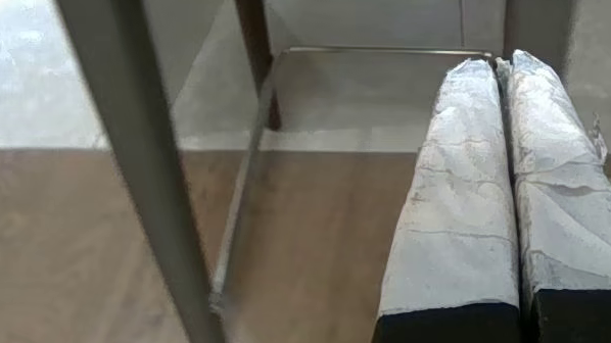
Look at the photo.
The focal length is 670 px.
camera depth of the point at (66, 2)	49 centimeters
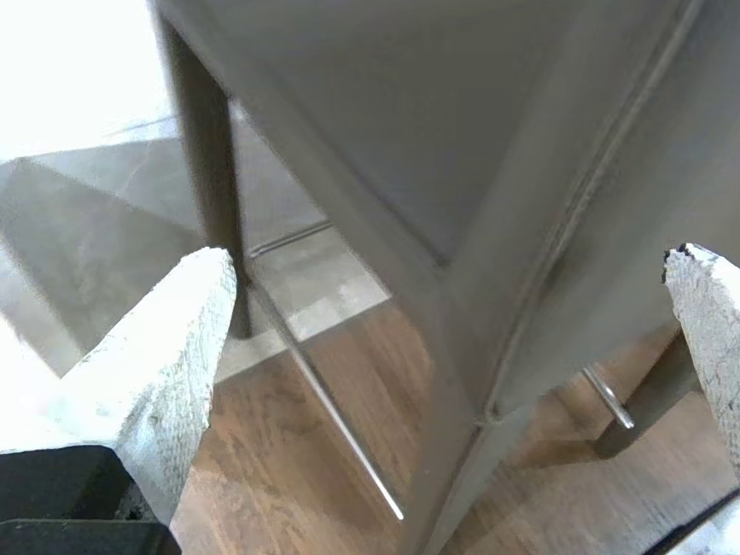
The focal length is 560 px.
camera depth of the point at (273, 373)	81 centimeters
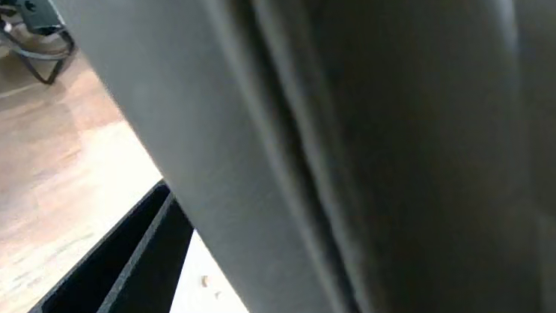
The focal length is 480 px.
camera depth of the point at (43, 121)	165 centimeters
